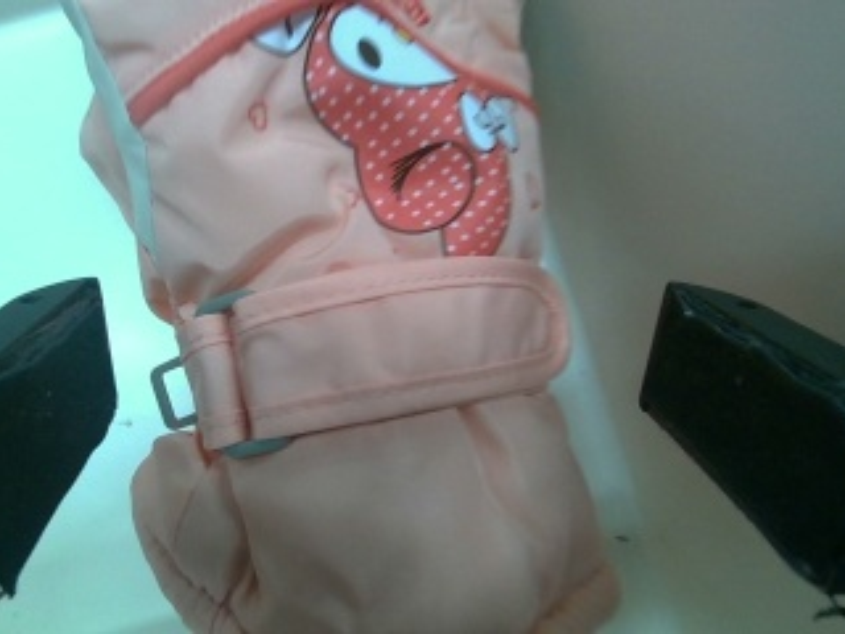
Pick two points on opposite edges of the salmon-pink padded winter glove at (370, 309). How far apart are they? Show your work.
Physical size ≈ 6.5 cm
Opposite edges: (179, 336), (553, 284)
Size in the image = √((553 − 179)² + (336 − 284)²) = 378 px
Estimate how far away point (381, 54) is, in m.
0.089
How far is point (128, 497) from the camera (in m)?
0.171
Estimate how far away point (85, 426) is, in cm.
8.6
